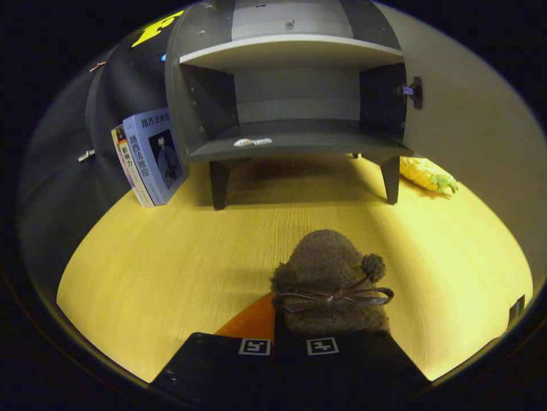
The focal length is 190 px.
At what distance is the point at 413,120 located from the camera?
167mm

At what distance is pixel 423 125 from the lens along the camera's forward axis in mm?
151

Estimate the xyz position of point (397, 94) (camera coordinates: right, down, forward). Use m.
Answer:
(0.185, -0.203, 0.189)

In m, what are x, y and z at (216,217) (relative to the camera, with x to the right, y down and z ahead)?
(-0.100, 0.022, 0.313)

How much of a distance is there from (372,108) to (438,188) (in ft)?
0.799

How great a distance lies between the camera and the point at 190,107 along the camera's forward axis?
0.241 m

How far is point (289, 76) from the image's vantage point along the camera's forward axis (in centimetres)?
36.7

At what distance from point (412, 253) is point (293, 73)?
0.513 metres

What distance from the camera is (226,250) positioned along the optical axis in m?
0.245

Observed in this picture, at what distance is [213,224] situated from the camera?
0.976 feet

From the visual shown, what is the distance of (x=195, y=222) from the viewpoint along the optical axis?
0.307 meters

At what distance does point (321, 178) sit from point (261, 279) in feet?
0.888

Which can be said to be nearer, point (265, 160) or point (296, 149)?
point (296, 149)

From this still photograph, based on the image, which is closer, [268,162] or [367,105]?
[367,105]

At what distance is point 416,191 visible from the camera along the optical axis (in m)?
0.310

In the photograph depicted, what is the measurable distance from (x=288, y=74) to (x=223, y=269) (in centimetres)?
50.8

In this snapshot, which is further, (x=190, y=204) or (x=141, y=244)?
(x=190, y=204)
